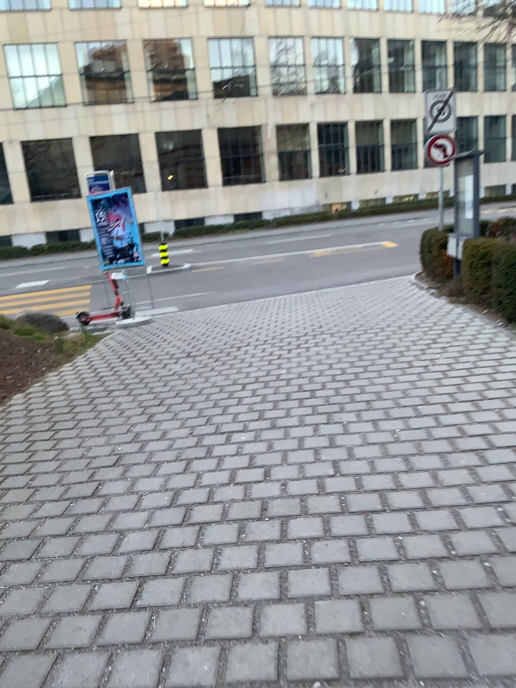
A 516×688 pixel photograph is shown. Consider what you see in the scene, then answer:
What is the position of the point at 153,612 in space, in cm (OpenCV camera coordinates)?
(-40, 107, 220)

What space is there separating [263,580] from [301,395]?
94.7 inches

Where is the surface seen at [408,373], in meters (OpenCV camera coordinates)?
(1.28, 0.31, 4.81)

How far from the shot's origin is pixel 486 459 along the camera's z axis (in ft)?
10.2

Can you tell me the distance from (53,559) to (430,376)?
125 inches

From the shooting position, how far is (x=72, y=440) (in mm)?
4230

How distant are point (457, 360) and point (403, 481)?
7.39 feet

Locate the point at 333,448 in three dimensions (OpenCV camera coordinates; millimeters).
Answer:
(474, 698, 3551)

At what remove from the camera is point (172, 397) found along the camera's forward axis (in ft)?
16.2

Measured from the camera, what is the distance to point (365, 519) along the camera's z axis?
106 inches

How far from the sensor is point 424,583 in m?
2.20

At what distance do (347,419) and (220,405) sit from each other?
1.09m

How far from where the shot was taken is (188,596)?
2.27m

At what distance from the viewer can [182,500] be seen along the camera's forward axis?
10.2 feet

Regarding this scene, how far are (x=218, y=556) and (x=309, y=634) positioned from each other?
635mm

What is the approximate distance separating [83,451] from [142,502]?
1053 millimetres

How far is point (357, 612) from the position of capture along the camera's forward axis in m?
2.08

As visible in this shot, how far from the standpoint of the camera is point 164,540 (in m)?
2.70
